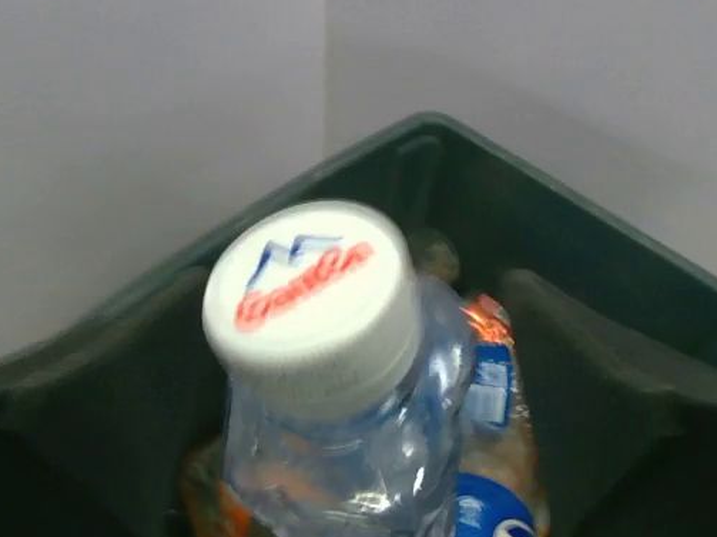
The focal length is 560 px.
In the picture, does the path from the bottle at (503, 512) to the blue label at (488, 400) go down or up?
Answer:
up
Which way — right or left — should the gripper move to line up with the bottle?
Answer:
right
Would you say my fingertips are to the left of the blue label? (yes/no)
Answer:
yes
Can you tell me whether moving the gripper 4 in forward would bring its fingertips beyond the blue label? (yes/no)
Answer:
yes
